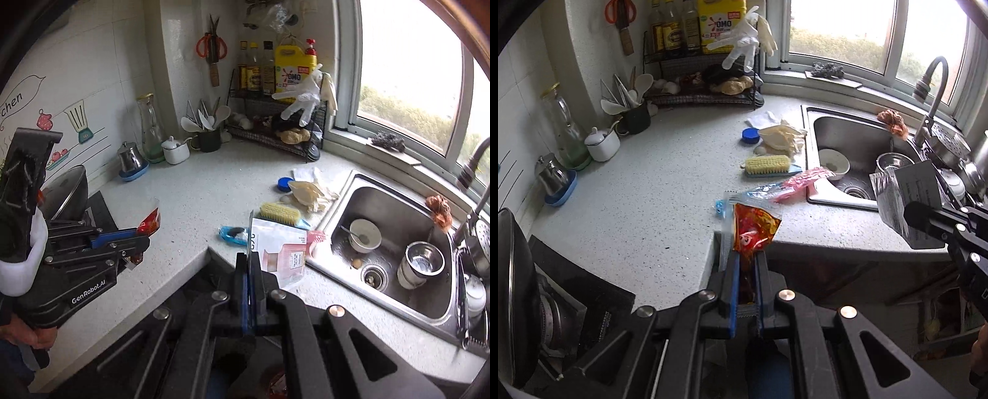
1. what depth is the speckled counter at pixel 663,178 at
0.42 m.
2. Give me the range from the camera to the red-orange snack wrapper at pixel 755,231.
0.14 m.
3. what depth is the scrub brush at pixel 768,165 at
0.39 m.
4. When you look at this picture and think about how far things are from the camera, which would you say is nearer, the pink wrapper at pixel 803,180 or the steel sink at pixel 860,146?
The pink wrapper.
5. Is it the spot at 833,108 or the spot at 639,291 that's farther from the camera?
The spot at 833,108.
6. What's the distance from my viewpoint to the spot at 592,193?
0.41 m.
